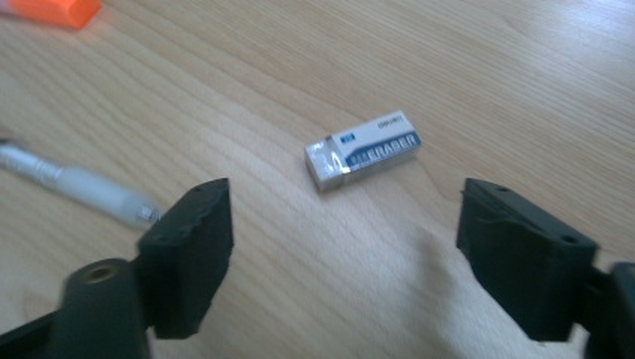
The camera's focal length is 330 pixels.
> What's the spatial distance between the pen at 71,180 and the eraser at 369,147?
approx. 117 mm
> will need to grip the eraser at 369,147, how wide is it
approx. 19 mm
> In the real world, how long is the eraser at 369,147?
approx. 44 mm
